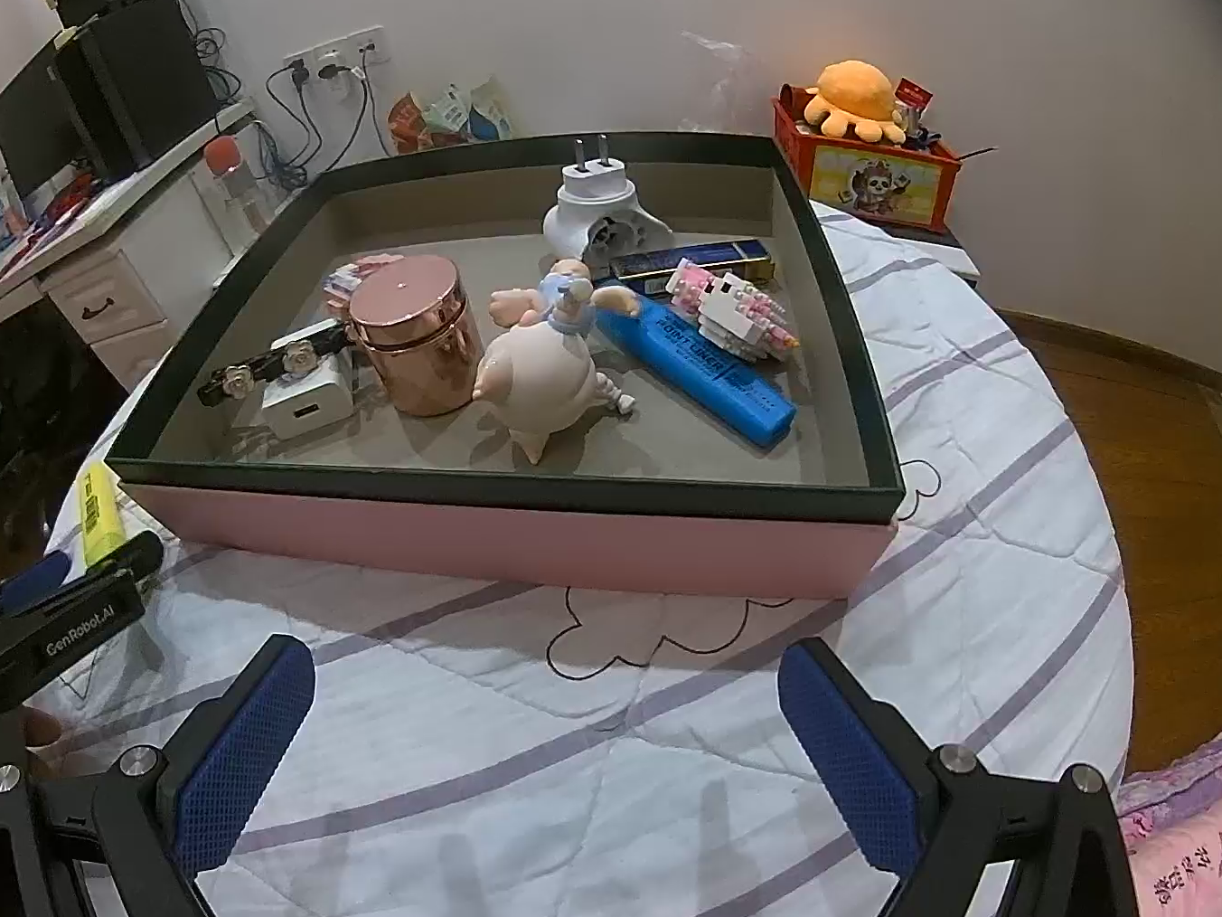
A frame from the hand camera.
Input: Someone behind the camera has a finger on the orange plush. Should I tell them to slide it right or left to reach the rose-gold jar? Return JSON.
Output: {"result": "left"}
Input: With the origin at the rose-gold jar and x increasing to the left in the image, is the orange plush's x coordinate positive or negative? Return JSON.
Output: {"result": "negative"}
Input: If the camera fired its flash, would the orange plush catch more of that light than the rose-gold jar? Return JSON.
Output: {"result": "no"}
